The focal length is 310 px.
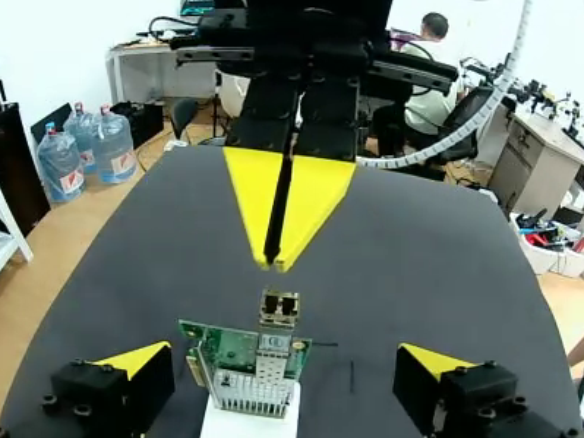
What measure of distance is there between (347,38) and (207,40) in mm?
67

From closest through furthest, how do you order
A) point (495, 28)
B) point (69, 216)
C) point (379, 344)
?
point (379, 344) → point (69, 216) → point (495, 28)

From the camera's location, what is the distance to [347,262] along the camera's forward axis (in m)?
0.383

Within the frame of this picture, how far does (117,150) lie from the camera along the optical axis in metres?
1.612

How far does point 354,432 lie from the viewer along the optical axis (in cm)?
22.1

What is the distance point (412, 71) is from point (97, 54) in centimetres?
271.6

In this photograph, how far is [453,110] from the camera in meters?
1.463

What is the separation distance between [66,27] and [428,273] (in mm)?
2557

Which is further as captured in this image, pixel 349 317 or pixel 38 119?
pixel 38 119

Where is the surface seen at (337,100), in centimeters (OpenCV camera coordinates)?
(1.8, -4.8, 11.6)

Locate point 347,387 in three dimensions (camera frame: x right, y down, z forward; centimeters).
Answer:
(5.4, 15.8, 25.6)

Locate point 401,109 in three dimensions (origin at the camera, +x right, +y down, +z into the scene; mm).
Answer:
(682, -686, 1747)

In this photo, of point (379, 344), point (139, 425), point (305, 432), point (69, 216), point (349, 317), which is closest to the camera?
point (139, 425)

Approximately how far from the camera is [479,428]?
0.159ft

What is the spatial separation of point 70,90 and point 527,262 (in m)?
2.689

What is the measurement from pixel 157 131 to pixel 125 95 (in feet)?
2.056

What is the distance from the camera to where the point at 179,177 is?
489 millimetres

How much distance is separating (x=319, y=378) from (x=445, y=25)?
2006mm

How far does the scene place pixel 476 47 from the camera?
7.109 ft

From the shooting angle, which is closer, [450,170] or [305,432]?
[305,432]

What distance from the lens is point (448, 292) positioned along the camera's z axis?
35.8 cm

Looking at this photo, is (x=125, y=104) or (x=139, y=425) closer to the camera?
(x=139, y=425)

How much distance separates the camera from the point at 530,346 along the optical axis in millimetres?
291
